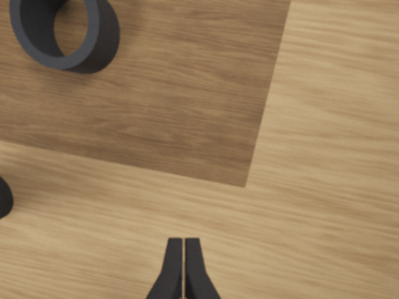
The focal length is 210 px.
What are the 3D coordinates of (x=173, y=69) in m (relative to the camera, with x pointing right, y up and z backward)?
(-0.034, 0.101, -0.257)

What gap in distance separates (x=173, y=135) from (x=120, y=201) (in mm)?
132

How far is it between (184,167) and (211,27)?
0.176 m

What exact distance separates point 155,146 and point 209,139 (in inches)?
2.93

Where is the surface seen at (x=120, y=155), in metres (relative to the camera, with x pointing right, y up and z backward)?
(-0.114, -0.008, -0.289)

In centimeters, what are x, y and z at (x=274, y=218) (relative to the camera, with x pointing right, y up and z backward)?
(10.3, -9.7, -29.6)

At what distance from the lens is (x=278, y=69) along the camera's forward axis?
0.251 m

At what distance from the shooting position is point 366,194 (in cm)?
27.9

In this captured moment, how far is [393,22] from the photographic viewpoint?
0.765 feet

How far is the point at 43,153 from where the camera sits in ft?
0.975

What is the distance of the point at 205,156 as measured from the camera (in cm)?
28.1

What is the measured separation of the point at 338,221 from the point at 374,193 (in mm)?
58

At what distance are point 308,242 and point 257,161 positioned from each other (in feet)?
0.462

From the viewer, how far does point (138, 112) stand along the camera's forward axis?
0.273 m

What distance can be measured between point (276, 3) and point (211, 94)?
0.120 metres

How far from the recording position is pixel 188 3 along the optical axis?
9.42 inches

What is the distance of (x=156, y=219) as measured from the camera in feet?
1.015

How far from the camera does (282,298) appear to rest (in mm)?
326
